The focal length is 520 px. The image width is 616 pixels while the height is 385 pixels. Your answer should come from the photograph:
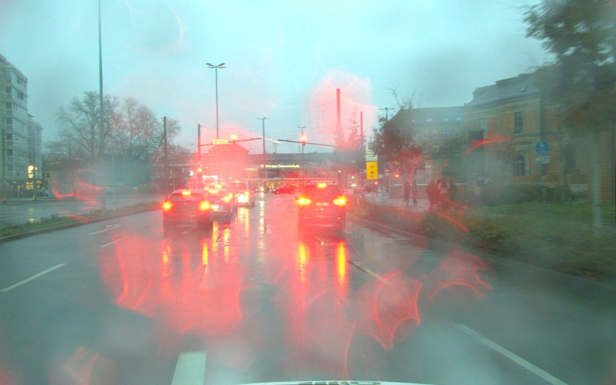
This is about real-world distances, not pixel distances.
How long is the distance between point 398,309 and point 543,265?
56.0ft

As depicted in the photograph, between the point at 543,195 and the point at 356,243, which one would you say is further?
the point at 543,195

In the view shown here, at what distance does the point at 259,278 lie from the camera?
8.74 m

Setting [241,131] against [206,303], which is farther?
[241,131]

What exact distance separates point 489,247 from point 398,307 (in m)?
14.8

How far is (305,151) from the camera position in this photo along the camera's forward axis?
27.1 metres

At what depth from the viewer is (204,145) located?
50.6 meters

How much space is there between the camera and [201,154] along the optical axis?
50.6 meters

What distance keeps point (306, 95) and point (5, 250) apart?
54.4ft

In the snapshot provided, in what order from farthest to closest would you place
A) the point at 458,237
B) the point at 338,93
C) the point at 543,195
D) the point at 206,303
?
the point at 543,195
the point at 338,93
the point at 458,237
the point at 206,303

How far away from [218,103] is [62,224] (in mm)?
30277

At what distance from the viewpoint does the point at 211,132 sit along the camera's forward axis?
50.5 meters

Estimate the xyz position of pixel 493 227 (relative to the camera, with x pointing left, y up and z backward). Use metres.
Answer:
(-4.37, -0.88, -12.57)

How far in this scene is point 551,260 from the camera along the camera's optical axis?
9.49 m

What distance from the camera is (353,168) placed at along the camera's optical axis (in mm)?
27007

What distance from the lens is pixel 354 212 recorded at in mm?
30011

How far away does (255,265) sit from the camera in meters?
10.6

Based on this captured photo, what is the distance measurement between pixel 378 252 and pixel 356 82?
8438 mm

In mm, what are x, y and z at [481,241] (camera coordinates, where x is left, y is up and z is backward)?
(-3985, -1176, -12261)

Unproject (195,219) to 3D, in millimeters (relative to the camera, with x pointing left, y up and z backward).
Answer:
(4230, -1046, -18714)

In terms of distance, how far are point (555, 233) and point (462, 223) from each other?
3.54 meters

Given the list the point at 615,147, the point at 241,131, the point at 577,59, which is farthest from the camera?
the point at 241,131
